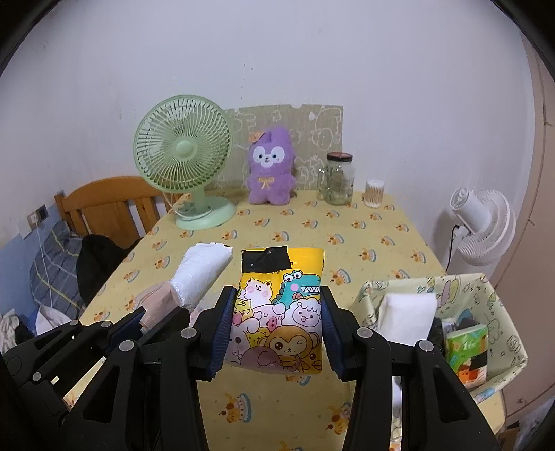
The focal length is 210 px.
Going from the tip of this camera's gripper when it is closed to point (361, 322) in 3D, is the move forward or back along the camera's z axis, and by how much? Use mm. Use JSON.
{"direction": "forward", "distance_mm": 51}

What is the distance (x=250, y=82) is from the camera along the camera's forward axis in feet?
1.653

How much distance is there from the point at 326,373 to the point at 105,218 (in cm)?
106.4

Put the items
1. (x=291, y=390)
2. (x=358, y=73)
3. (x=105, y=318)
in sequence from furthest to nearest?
(x=358, y=73)
(x=105, y=318)
(x=291, y=390)

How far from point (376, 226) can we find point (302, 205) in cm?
21.2

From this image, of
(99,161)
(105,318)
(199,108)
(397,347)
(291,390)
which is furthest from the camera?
(99,161)

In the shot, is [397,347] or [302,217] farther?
[302,217]

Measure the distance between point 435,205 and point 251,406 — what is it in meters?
0.844

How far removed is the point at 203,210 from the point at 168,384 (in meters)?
0.534

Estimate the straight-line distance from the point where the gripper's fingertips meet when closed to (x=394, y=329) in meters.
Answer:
0.143

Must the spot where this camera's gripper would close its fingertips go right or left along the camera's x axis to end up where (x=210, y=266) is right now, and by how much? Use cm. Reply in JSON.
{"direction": "left", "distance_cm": 4.9}

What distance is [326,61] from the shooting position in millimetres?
446

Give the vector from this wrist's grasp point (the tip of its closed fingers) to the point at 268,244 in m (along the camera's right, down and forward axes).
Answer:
(-0.017, -0.024, 0.312)

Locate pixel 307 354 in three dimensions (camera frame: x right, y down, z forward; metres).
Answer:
(0.015, 0.054, 0.088)

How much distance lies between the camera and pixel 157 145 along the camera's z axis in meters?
0.346

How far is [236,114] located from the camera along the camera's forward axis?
562mm

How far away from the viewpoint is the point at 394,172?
0.608 m

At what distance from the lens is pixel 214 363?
7.0cm

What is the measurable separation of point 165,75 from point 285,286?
0.764 metres

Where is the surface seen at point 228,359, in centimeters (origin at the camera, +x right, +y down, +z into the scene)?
(-2.4, 6.2, 9.4)

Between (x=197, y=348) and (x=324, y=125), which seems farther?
(x=324, y=125)

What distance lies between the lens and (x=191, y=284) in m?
0.136

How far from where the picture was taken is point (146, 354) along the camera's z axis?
0.065 metres

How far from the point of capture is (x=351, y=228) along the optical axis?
1.544ft

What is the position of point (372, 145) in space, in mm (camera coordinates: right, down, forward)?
(300, -288, 574)

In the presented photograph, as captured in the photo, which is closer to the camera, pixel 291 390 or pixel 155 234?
pixel 291 390

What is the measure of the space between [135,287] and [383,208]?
0.640m
